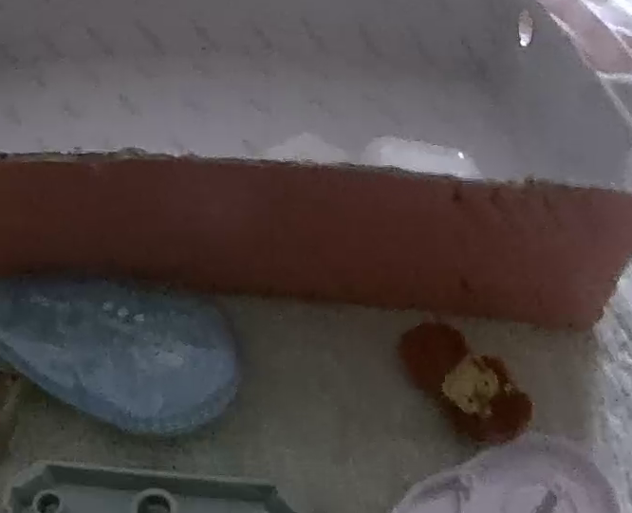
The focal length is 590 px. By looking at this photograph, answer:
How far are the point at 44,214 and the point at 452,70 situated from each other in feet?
0.703

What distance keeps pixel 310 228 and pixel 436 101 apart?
0.138m

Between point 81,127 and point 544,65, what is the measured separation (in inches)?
7.58

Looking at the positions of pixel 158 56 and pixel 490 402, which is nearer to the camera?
pixel 490 402

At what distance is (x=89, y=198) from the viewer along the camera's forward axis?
13.5 centimetres

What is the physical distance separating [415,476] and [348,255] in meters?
0.057

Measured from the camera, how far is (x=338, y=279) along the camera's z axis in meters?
0.157

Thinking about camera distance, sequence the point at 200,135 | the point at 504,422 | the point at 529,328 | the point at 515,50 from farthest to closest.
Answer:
the point at 515,50, the point at 200,135, the point at 529,328, the point at 504,422

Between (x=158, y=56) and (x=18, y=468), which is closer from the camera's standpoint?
(x=18, y=468)

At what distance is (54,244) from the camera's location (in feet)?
0.478

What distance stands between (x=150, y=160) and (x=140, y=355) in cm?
4.7

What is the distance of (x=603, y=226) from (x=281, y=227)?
0.086m

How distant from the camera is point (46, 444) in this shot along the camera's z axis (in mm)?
125

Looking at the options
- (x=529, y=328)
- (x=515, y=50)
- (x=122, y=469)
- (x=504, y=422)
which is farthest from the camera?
(x=515, y=50)

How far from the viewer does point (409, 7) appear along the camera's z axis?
26.2 cm

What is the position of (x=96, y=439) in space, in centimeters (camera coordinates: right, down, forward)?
(-5.2, 4.4, 12.7)

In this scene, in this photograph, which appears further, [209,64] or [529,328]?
[209,64]

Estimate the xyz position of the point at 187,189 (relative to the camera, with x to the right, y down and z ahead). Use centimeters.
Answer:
(-2.9, -1.6, 13.3)

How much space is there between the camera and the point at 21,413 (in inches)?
5.09

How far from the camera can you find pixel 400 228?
14.3cm

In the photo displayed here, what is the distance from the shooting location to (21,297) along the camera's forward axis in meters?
0.144

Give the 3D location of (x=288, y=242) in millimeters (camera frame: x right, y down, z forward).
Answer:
(-7, -4, 147)

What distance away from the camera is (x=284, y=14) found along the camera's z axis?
0.878ft
